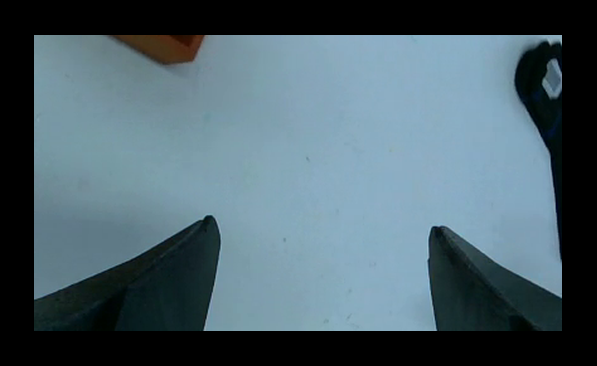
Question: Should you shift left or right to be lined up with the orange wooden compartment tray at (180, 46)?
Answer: Left.

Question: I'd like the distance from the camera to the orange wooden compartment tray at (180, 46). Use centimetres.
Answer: ~31.0 cm.

